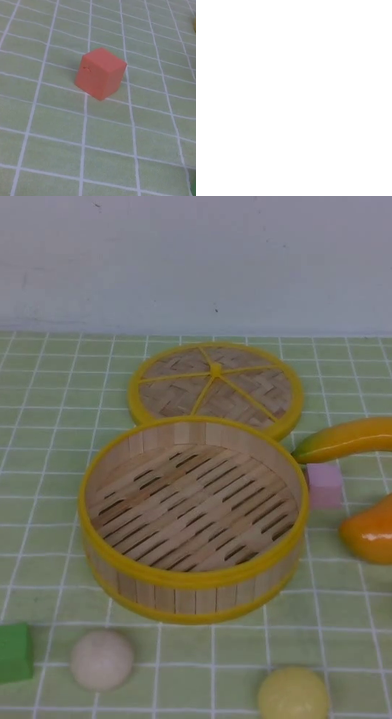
In this image, the spot at pixel 144,6 is behind the spot at pixel 76,60 by roughly 23.4 cm.
In this image, the spot at pixel 71,18 is behind the spot at pixel 2,77 by roughly 16.3 cm.
Taking depth into account, the spot at pixel 2,77 and the spot at pixel 91,86 are 8.9 cm apart.
Along the camera's viewing axis, the spot at pixel 88,76 is 38.8 cm out.
Measured from the camera, the spot at pixel 91,86 is 39.0 cm away.
From the lens, the spot at pixel 27,54 is about 42.2 cm away.
As the crow flies, the spot at pixel 71,18 to the spot at pixel 144,6 is 19.3 cm.
